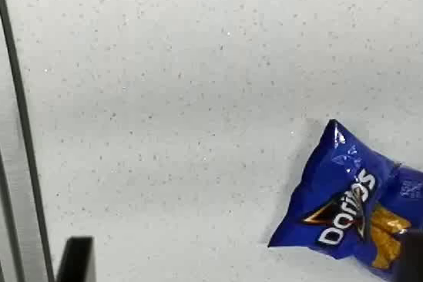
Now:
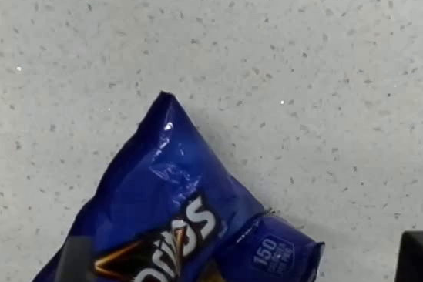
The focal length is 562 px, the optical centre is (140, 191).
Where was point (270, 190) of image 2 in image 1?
[395, 151]
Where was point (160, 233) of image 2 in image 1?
[344, 193]
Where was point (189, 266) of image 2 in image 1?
[367, 206]
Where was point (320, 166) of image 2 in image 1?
[422, 129]
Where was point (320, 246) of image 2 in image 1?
out of view
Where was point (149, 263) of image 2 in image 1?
[340, 210]
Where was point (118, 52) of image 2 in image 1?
[292, 101]
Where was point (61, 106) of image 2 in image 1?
[265, 138]
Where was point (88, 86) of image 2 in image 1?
[278, 123]
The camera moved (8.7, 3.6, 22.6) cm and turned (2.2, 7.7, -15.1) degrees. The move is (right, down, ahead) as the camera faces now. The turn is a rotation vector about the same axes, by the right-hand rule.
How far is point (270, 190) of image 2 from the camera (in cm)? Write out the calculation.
Match in image 1: (395, 151)
Lens distortion: small
Corrected for the turn = (395, 151) rotated by (-2.2, -7.7, 15.1) degrees = (308, 229)
Shift in y = 229 - 190 = 39 px
Pixels from centre = 229 - 191 = 38 px
Depth = (focal length × move down - pixels from centre × move ahead) / shift = (562 × 3.6 - 38 × 22.6) / 39 = (2023.2 - 858.8) / 39 = 1164.4 / 39 = 29.9 cm
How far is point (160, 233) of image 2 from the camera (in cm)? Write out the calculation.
Match in image 1: (344, 193)
Lens distortion: small
Corrected for the turn = (344, 193) rotated by (-2.2, -7.7, 15.1) degrees = (253, 255)
Shift in x = 253 - 160 = 93 px
Pixels from centre = 253 - 140 = 113 px
Depth = (focal length × move right - pixels from centre × move ahead) / shift = (562 × 8.7 - 113 × 22.6) / 93 = (4889.4 - 2553.8) / 93 = 2335.6 / 93 = 25.1 cm
